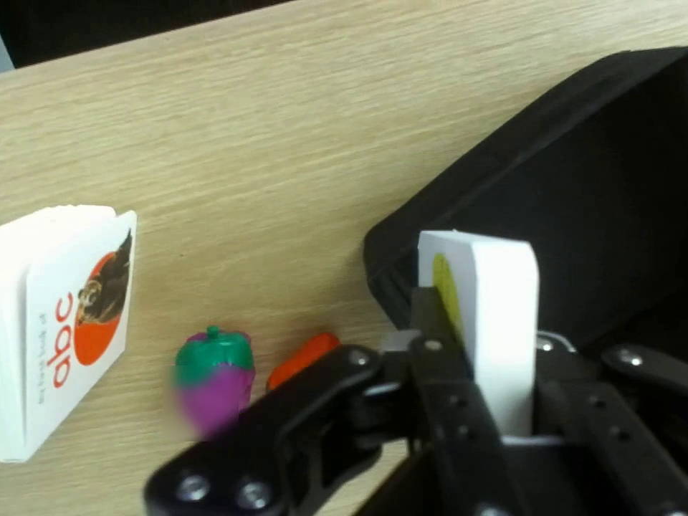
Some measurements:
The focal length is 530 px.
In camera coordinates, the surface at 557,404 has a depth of 0.10 metres.
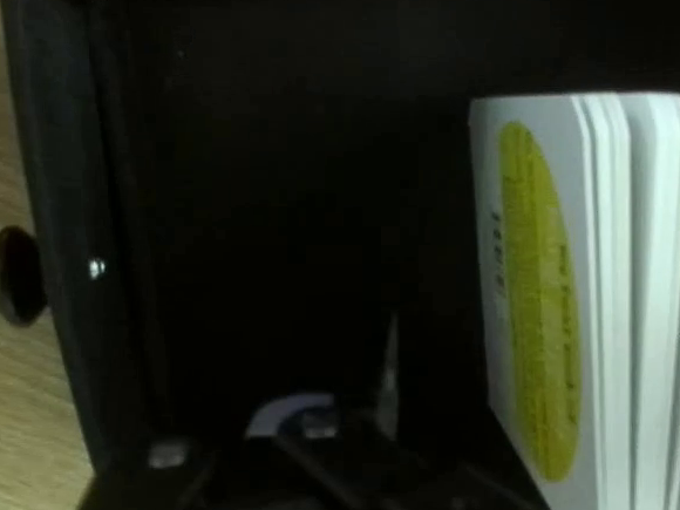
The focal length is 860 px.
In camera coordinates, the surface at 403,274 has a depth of 0.25 metres.
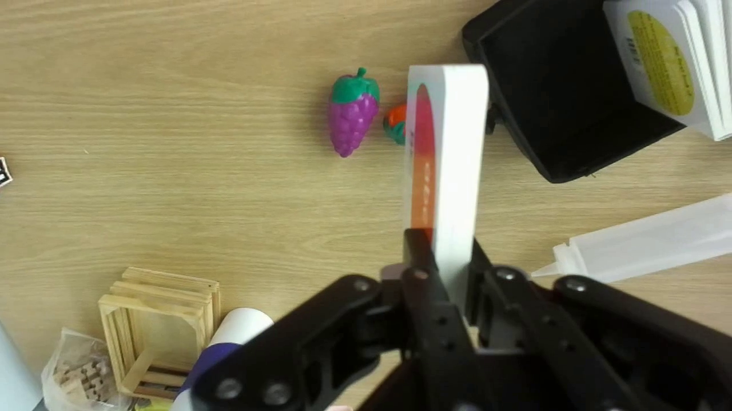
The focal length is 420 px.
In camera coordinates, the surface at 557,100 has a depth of 0.37 metres.
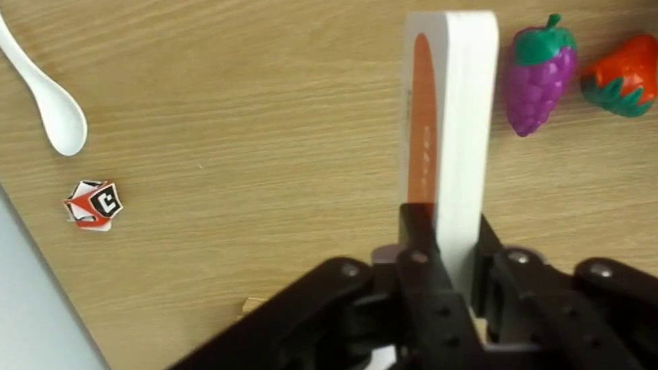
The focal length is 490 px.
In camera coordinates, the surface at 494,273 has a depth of 0.13 metres.
